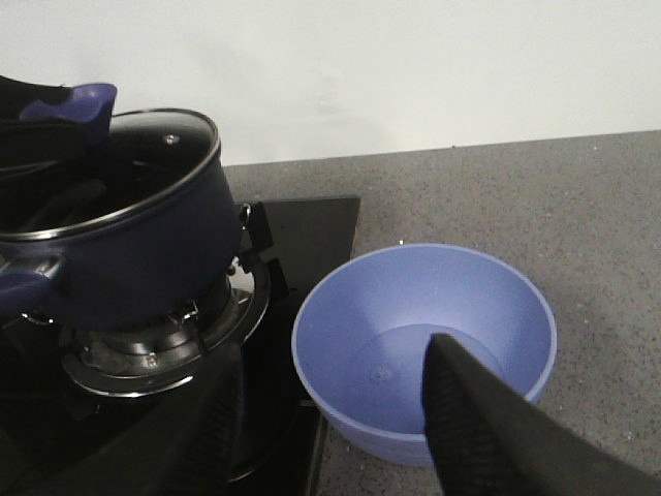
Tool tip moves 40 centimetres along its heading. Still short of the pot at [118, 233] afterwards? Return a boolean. False
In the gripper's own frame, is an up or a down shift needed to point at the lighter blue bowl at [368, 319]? In gripper coordinates, the vertical direction toward the lighter blue bowl at [368, 319] is down.
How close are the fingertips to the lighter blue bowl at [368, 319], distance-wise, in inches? About 10.0 inches from the lighter blue bowl at [368, 319].
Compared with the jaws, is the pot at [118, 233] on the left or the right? Left.
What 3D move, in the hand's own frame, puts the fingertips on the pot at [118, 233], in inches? The TCP reaches the pot at [118, 233] after a tool-frame translation of 5.0 inches to the left, 1.3 inches down and 7.4 inches forward.
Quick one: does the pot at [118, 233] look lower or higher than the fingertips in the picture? The pot at [118, 233] is higher in the picture.
